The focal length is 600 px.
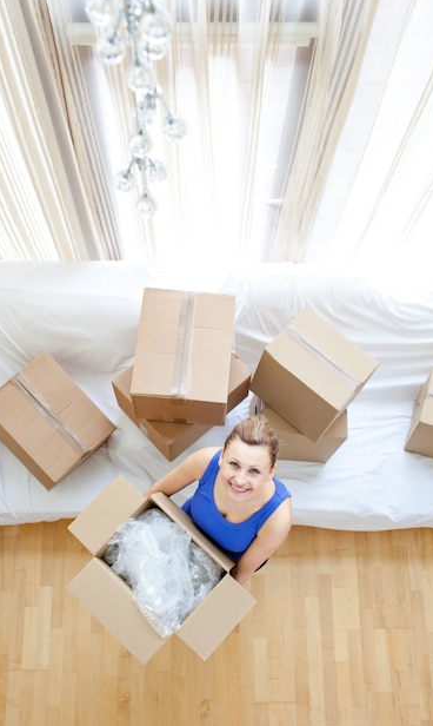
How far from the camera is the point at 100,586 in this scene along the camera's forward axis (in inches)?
54.1

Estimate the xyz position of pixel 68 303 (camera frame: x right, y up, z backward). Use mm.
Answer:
(-510, 205, -2080)

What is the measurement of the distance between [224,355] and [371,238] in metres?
0.80

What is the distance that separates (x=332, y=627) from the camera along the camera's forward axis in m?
2.17

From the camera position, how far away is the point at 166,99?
1528mm

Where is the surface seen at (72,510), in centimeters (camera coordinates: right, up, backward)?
(-49, -50, -206)

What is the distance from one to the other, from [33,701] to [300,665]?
937 millimetres

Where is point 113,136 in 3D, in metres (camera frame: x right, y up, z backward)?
(-0.29, 0.64, -1.69)

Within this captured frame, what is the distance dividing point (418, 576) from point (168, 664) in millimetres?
957

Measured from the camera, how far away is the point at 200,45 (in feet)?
4.58

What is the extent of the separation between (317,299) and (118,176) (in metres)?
1.13

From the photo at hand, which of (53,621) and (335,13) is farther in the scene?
(53,621)

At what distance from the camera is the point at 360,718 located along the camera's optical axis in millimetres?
2092

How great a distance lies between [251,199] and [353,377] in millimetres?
649

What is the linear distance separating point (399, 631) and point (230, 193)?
64.9 inches

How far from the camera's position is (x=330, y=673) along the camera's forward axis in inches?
83.9

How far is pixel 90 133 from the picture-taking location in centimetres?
167

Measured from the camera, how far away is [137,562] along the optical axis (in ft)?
4.58

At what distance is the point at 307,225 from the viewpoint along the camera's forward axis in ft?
6.64

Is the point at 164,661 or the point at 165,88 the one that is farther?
the point at 164,661

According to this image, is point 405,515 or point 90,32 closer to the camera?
point 90,32
